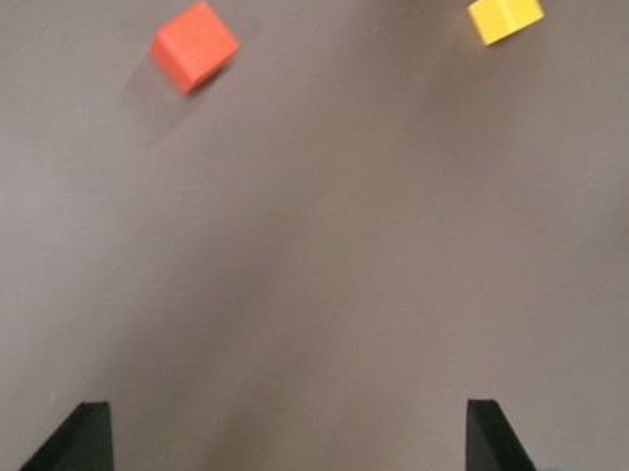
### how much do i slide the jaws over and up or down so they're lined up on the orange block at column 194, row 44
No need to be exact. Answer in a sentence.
Move 102 millimeters left and 151 millimeters up.

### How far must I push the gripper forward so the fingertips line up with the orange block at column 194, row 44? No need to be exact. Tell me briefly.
About 350 millimeters, forward only.

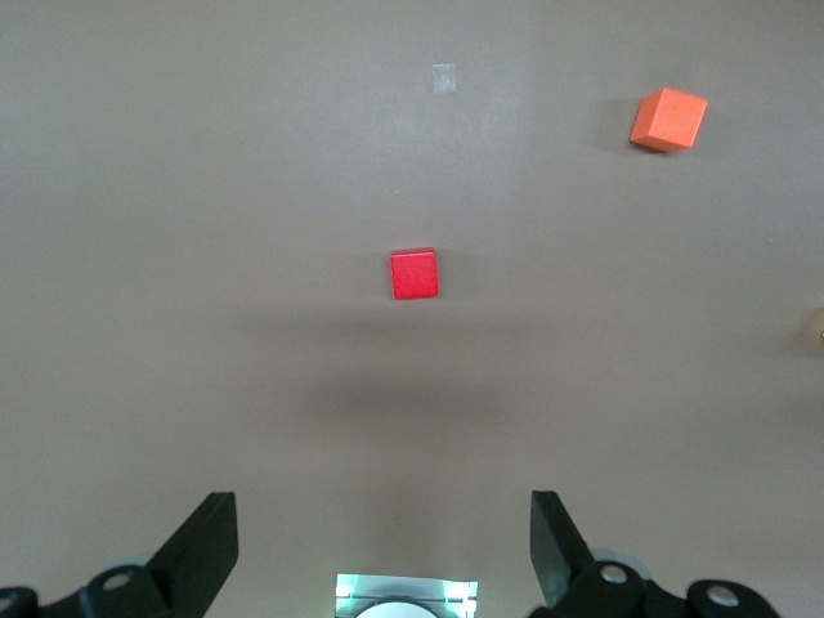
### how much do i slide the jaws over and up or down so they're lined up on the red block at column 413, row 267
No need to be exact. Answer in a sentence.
Move 7 millimeters right and 80 millimeters up.

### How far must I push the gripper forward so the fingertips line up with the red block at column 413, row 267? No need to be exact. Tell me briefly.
About 389 millimeters, forward only.

